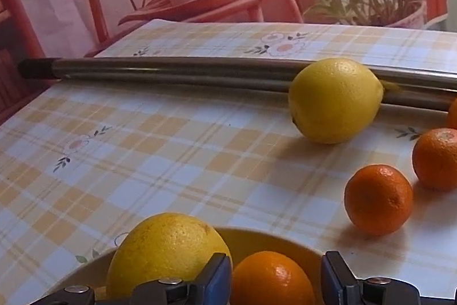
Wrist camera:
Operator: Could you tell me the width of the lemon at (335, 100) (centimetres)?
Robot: ~5.9cm.
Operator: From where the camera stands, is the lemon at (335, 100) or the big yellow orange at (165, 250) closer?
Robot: The big yellow orange.
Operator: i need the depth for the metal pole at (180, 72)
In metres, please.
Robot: ~0.403m.
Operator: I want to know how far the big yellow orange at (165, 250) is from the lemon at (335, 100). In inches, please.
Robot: ~5.6in.
